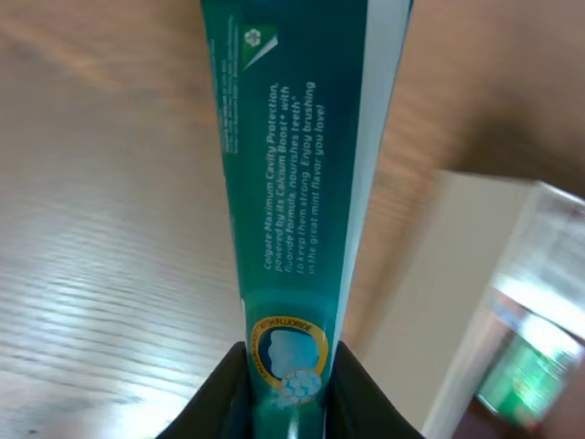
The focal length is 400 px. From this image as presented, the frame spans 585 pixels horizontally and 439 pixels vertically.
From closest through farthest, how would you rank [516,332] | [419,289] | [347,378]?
1. [347,378]
2. [419,289]
3. [516,332]

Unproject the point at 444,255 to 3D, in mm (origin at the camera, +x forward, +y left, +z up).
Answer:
(259, -98, -23)

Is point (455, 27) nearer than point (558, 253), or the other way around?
point (455, 27)

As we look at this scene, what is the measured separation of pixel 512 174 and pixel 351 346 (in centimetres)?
19.0

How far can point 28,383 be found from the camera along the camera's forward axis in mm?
233

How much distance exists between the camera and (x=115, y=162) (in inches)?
8.91

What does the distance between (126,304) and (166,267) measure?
0.110 ft

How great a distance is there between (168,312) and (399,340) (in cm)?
15.3

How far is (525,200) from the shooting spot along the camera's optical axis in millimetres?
222

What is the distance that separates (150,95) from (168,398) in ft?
0.65

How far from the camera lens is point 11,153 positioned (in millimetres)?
208

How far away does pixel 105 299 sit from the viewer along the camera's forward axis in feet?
0.78

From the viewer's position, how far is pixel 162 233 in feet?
0.80

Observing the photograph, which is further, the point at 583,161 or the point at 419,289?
the point at 583,161

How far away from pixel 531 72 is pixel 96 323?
363mm

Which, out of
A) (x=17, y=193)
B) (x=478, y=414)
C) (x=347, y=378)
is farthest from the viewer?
(x=478, y=414)

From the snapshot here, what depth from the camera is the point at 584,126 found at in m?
0.34

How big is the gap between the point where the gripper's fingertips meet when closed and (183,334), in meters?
0.18

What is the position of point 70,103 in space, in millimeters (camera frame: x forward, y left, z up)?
(213, 123, 64)

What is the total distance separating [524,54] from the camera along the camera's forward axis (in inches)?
12.05

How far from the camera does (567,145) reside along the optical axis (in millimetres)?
338

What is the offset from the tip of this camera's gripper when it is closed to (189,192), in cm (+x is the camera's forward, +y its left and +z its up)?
(14.8, 6.0, 5.1)

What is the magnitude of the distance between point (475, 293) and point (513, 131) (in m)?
0.16

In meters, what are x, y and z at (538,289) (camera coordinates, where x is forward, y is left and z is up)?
(0.309, -0.190, -0.054)

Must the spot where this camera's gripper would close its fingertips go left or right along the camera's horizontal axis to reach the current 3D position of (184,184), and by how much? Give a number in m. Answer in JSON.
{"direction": "left", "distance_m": 0.063}

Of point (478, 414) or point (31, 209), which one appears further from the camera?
point (478, 414)

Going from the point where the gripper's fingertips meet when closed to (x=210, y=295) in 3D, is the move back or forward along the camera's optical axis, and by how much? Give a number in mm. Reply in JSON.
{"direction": "forward", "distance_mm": 165}
